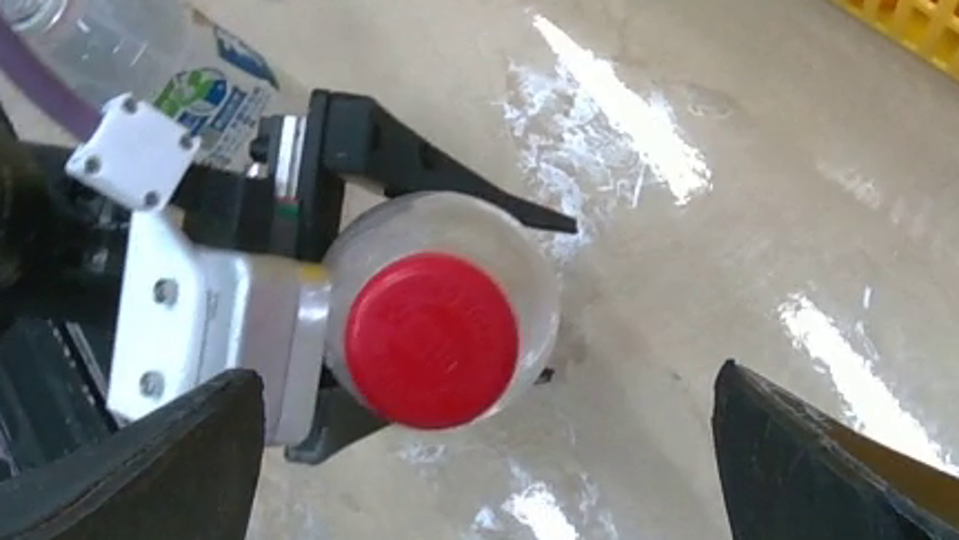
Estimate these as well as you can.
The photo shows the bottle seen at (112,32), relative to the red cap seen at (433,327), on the left.
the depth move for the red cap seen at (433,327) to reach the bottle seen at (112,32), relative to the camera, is farther
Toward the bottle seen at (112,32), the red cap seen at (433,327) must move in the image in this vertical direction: up.
